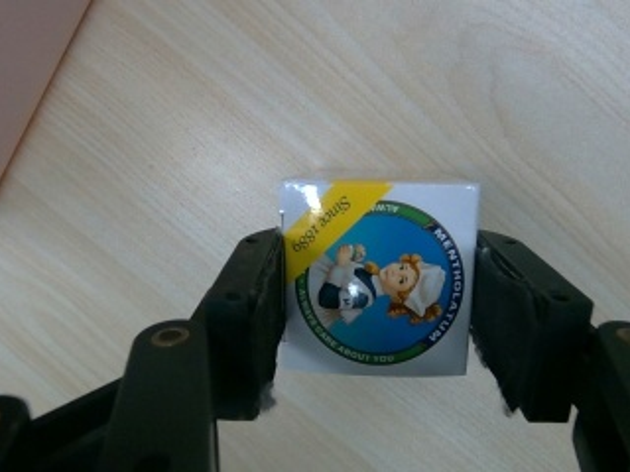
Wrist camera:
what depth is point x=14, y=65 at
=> 145 mm
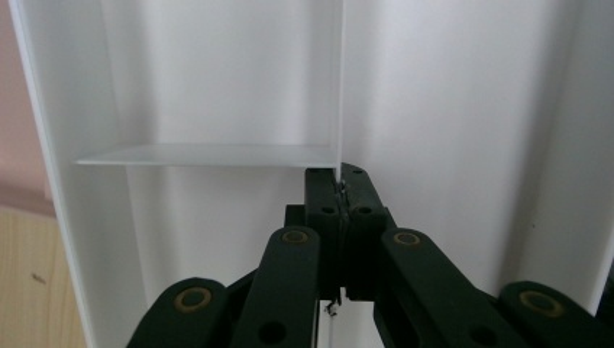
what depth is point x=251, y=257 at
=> 185 mm
